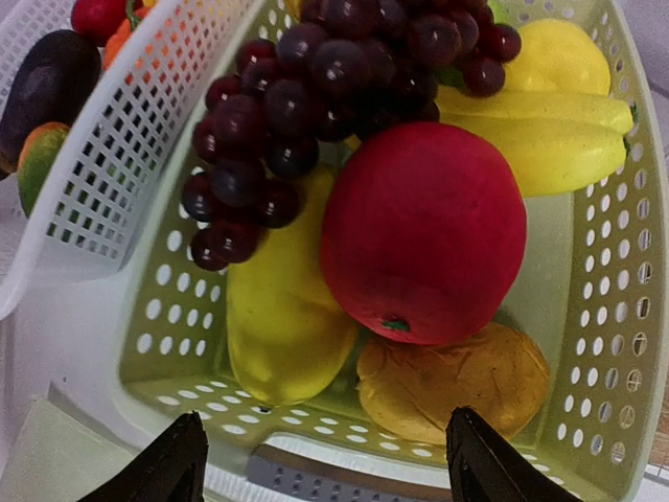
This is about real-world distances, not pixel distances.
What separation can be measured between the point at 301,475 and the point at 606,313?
0.489ft

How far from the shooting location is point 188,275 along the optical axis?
0.152m

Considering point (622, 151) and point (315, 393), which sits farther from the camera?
point (315, 393)

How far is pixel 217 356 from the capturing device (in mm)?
178

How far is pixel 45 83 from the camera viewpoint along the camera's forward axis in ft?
0.679

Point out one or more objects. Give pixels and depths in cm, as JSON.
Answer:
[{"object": "red apple", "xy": [423, 230], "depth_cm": 9.7}]

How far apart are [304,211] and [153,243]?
0.063 metres

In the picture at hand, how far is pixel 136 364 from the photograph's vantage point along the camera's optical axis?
12.7 cm

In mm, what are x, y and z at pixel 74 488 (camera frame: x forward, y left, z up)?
(184, 192, -180)

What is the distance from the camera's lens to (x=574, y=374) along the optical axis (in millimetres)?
143

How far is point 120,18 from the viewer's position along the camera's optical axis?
0.240 metres

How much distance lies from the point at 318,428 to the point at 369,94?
12.5cm

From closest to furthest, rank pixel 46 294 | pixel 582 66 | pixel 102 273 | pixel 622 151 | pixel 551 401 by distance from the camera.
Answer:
1. pixel 622 151
2. pixel 582 66
3. pixel 551 401
4. pixel 102 273
5. pixel 46 294

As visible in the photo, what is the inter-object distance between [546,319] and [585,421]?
6.2 centimetres

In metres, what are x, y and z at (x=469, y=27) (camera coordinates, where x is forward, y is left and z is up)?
(0.111, -0.054, 0.085)

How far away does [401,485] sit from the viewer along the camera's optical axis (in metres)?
0.098

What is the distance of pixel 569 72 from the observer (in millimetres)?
133
